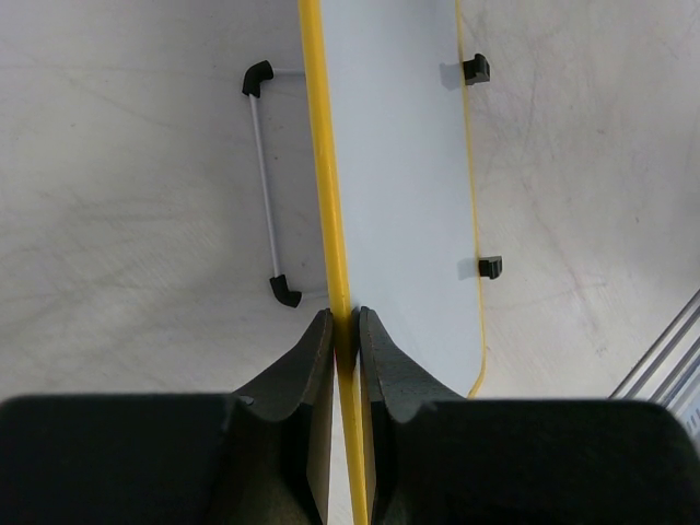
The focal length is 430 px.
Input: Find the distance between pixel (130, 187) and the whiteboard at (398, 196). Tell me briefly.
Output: Looks like 6.4 inches.
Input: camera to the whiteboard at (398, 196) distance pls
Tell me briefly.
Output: Close to 7.6 inches.
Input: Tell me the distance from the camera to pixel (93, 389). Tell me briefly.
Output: Close to 9.9 inches.
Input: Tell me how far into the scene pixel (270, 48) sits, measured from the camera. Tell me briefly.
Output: Around 10.9 inches.
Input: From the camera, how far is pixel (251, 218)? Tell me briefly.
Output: Approximately 11.0 inches.
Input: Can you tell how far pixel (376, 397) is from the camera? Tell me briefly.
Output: 3.0 inches or so.
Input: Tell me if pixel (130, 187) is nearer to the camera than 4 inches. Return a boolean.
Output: false
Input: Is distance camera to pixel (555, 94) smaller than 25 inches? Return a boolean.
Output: true
